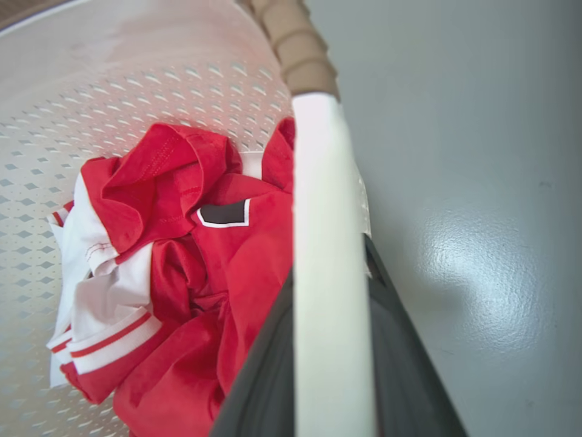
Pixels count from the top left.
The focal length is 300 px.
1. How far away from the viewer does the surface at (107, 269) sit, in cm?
Approx. 18.4 centimeters.
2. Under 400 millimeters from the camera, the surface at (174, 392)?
Yes.
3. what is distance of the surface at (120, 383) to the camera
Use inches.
Approx. 6.8 inches.
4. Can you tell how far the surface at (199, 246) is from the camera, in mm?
Approx. 186 millimeters.
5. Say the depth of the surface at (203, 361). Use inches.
Approx. 6.6 inches.
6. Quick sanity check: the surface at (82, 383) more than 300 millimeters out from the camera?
No.
